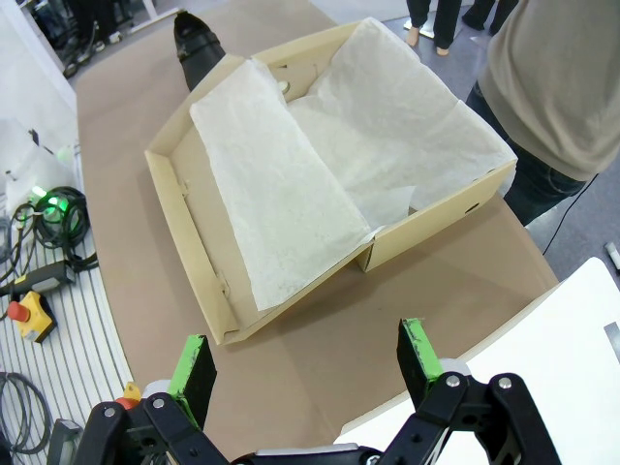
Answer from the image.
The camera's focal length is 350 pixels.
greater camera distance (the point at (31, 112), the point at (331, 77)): point at (31, 112)
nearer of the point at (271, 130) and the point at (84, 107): point at (271, 130)
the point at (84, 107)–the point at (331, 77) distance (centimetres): 55.3
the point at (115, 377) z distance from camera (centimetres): 53.5
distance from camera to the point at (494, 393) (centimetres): 8.6
